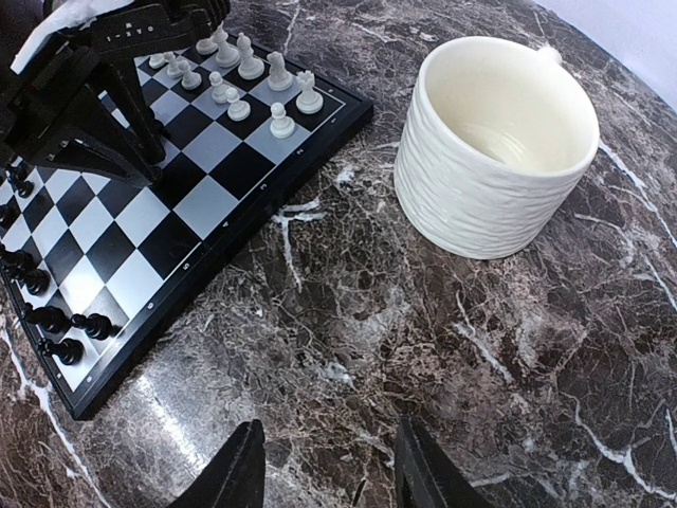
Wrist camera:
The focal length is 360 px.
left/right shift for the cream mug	right 4 inches
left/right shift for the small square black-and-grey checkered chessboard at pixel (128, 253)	left 5 inches
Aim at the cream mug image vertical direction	up
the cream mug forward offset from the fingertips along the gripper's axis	6 inches
